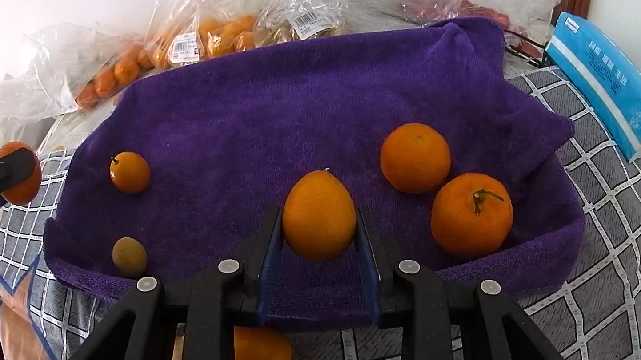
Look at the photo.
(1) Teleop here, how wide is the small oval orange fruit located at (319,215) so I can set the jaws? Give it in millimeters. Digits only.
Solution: 30
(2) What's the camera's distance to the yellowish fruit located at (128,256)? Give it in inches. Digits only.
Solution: 4.7
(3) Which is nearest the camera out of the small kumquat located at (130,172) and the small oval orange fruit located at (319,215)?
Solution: small oval orange fruit
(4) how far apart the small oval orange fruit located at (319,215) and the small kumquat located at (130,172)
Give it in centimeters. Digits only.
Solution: 14.6
